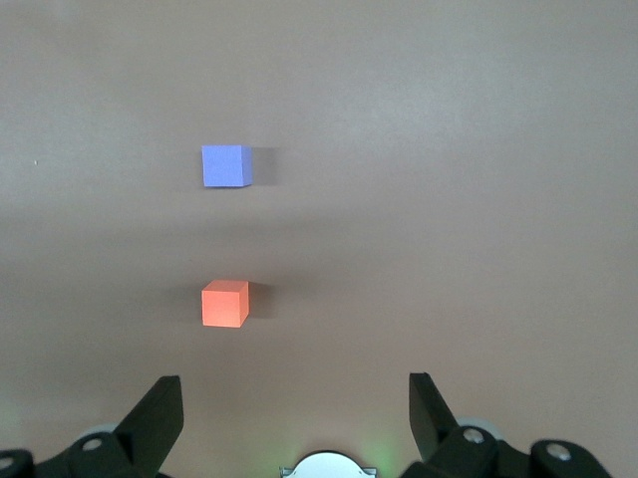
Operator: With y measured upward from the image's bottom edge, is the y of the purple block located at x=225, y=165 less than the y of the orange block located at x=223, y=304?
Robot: No.
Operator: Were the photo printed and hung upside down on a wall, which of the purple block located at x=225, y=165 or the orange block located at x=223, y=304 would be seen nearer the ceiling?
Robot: The orange block.
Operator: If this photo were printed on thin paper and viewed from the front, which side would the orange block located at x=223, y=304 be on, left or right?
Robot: Left.
